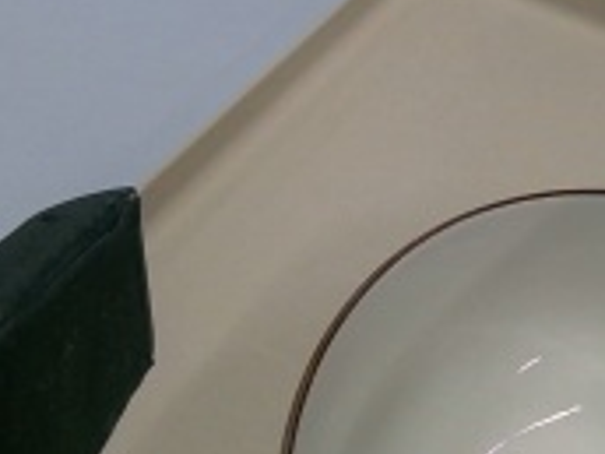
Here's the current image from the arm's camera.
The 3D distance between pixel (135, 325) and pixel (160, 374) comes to 11.7 cm.
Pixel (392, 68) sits 26.6 cm from the camera.
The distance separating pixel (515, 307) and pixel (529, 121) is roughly 10.4 cm.
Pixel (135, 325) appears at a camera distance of 9.3 cm.
